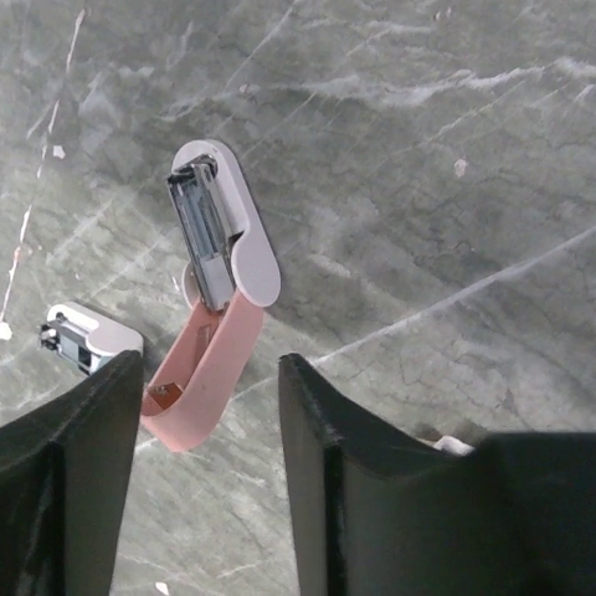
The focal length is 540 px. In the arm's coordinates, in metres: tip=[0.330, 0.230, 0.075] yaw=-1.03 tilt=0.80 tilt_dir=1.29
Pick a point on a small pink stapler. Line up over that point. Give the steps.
Small pink stapler: at (230, 279)
Going straight down, the gripper lands at: (315, 302)
Offset right in the image ~ -0.023 m
Offset up in the image ~ 0.009 m
Image right, in the arm's axes = (cos(yaw), sin(yaw)) = (cos(-1.03), sin(-1.03)) = (0.515, -0.857)
Image up, in the arm's axes = (-sin(yaw), cos(yaw)) = (0.857, 0.515)
Move = offset right * image right + offset up * image up = -0.023 * (0.515, -0.857) + 0.009 * (0.857, 0.515) = (-0.004, 0.024) m
Goal = tip + move = (0.330, 0.230) + (-0.004, 0.024) = (0.326, 0.254) m
Length of the move = sqrt((-0.004)**2 + 0.024**2) = 0.024 m
Lined up before moving (within 0.02 m)? 0.024 >= 0.02, so no
